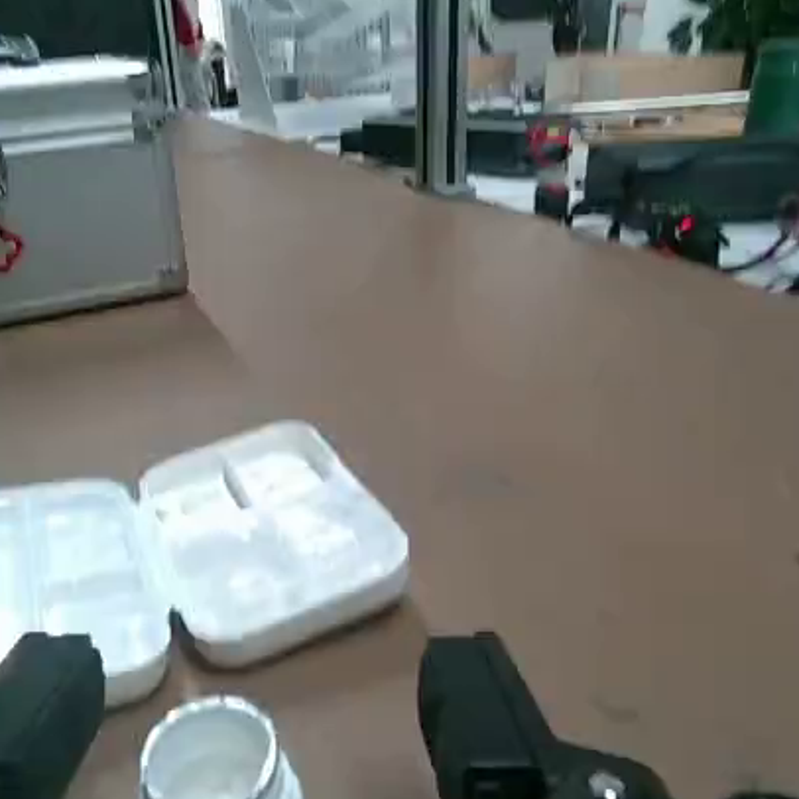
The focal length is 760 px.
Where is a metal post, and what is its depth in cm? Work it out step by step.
Position in the image: (443, 58)
Edges: (416, 62), (467, 62)
Size in pixels = 467 − 416 = 51 px
Real size ≈ 5.1 cm
Depth = focal length × real size ÷ size in pixels = 760 × 5.1 ÷ 51 = 76.0 cm
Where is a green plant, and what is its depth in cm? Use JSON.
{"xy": [762, 4], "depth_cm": 312.2}
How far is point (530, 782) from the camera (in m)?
0.103
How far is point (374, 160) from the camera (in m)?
1.006
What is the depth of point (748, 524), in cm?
28.1
